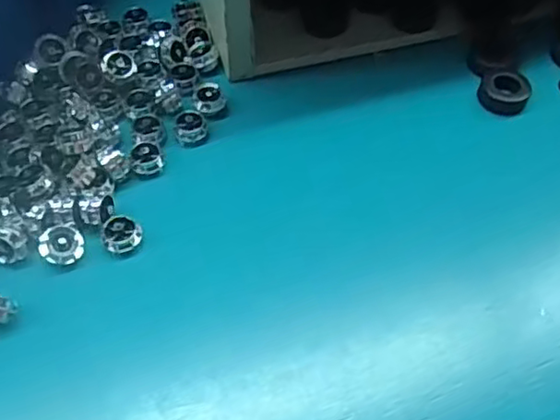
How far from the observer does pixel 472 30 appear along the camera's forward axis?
548 mm

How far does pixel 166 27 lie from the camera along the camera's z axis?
20.86 inches

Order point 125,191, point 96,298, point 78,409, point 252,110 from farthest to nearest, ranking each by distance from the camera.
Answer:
point 252,110 > point 125,191 > point 96,298 > point 78,409

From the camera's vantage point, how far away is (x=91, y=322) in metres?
0.376

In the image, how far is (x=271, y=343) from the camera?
0.372 meters

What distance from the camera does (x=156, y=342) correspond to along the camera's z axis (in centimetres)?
36.9

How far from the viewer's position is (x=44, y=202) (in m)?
0.401

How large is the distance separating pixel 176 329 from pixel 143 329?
0.065ft

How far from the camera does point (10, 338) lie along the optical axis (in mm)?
367

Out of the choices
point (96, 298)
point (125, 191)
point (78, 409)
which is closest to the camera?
point (78, 409)

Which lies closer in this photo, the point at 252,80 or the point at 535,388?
the point at 535,388

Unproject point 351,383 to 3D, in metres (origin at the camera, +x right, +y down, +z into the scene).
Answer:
(0.040, 0.098, 0.353)

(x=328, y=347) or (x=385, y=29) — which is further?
(x=385, y=29)

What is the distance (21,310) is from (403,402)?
23.2 centimetres

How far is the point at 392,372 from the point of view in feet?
1.171

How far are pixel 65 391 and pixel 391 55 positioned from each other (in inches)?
14.66

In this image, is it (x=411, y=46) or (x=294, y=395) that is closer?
(x=294, y=395)

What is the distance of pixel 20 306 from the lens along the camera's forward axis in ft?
1.238

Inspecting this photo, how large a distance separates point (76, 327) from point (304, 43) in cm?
29.8

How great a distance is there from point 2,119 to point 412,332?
0.327 m

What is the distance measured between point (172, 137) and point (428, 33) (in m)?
0.245

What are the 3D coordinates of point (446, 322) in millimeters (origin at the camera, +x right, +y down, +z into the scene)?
(103, 69, 384)

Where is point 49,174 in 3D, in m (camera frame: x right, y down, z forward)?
(-0.152, -0.024, 0.411)
